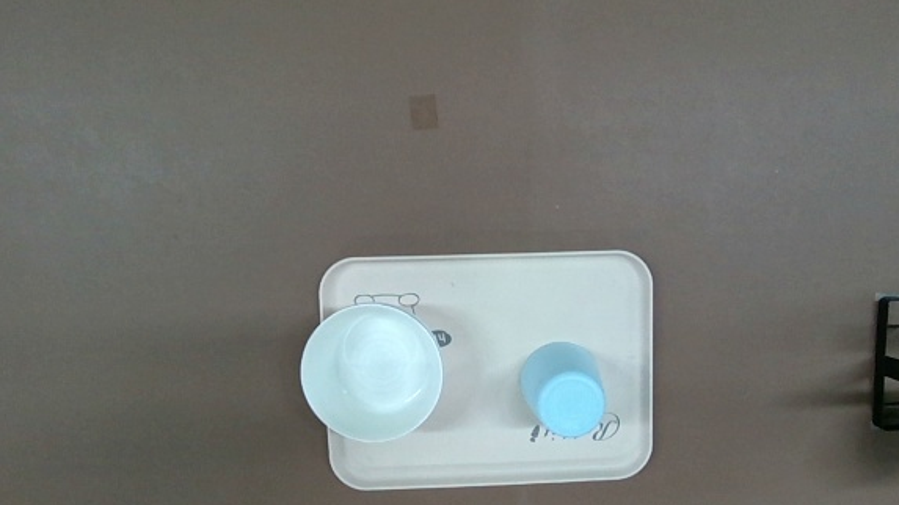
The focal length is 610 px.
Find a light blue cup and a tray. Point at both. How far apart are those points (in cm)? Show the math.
Light blue cup: pixel (559, 375), depth ~ 49.0 cm
Tray: pixel (490, 308), depth ~ 56.8 cm
Offset across the image ~ 7.8 cm
Depth offset = 56.8 - 49.0 = 7.8 cm
Distance = sqrt(offset across the image**2 + depth offset**2) = sqrt(7.8**2 + 7.8**2) = 11.0 cm
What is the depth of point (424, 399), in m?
0.541
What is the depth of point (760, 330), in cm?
58.3
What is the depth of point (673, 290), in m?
0.575
